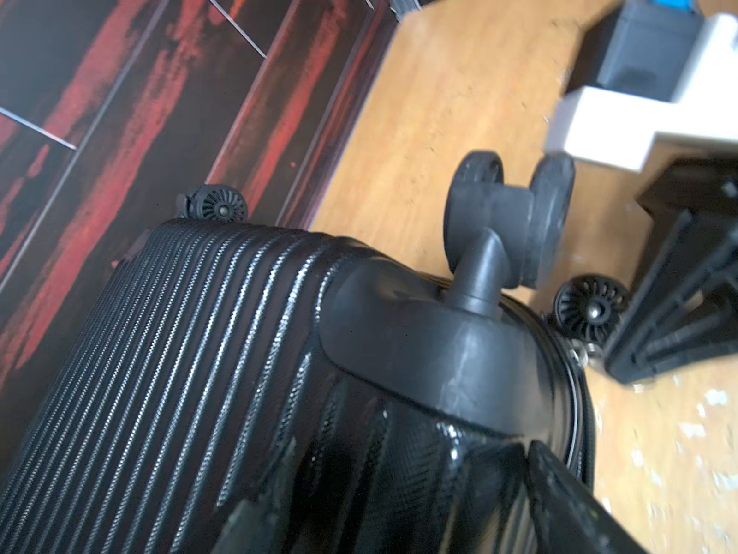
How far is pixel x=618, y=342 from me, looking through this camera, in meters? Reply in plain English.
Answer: The distance between the lens and pixel x=618, y=342 is 0.149 m.
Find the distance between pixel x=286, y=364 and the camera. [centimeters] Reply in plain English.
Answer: The camera sees pixel x=286, y=364 at a depth of 12.4 cm.
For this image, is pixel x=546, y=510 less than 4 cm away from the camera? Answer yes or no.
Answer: no
